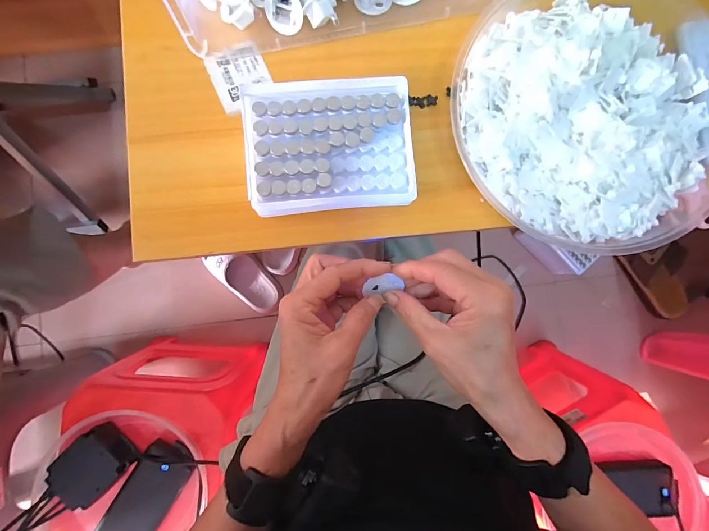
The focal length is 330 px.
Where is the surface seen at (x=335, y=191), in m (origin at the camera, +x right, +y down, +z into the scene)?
(-0.015, -0.059, 0.264)

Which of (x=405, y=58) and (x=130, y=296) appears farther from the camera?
(x=130, y=296)

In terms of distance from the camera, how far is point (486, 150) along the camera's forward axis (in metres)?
0.278

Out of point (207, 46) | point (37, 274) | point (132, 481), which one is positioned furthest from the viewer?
point (132, 481)

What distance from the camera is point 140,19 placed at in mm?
298

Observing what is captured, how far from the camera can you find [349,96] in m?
0.260

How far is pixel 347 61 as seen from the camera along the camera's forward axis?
29.8cm

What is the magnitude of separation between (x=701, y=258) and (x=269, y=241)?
0.984 m

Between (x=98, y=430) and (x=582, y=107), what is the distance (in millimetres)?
672

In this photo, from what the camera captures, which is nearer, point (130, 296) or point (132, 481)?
point (132, 481)

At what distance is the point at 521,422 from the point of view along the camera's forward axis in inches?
9.08

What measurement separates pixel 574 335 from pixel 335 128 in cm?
81.2

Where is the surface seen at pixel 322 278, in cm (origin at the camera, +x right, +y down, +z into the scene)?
(-2.3, 0.9, 23.5)

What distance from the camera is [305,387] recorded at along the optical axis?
0.712 feet

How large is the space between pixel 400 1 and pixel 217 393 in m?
0.558

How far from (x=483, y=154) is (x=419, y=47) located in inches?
4.50

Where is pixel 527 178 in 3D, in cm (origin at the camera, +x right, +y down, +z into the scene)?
(14.7, -7.4, 28.3)

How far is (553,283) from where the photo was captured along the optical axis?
0.793 metres

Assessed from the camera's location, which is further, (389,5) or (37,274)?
(37,274)

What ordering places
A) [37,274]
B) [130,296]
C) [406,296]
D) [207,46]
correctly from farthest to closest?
1. [130,296]
2. [37,274]
3. [207,46]
4. [406,296]

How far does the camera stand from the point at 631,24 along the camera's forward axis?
0.286m

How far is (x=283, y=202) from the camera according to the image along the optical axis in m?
0.265

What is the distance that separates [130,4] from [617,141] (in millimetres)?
435
